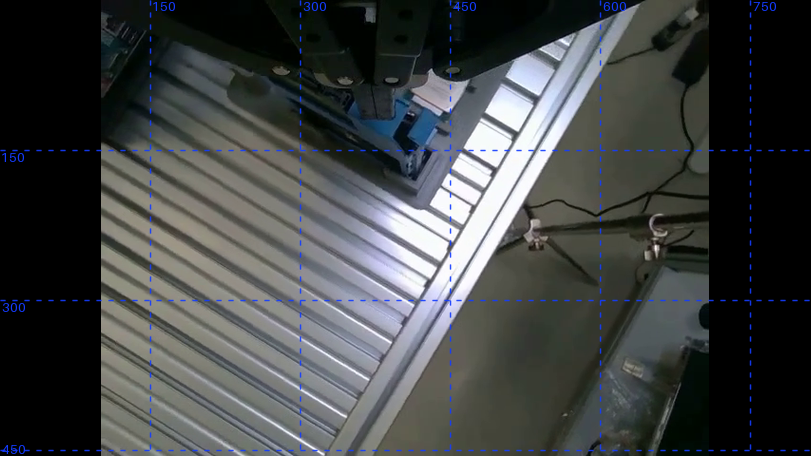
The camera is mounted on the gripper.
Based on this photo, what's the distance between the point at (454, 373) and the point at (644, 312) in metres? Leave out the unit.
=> 0.57
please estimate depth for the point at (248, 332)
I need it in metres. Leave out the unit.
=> 0.34
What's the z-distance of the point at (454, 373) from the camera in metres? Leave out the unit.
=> 1.16
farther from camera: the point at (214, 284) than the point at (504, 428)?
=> no
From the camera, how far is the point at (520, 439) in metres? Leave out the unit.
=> 1.16
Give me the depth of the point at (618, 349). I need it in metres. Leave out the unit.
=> 1.02
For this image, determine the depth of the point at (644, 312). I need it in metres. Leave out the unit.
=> 1.02
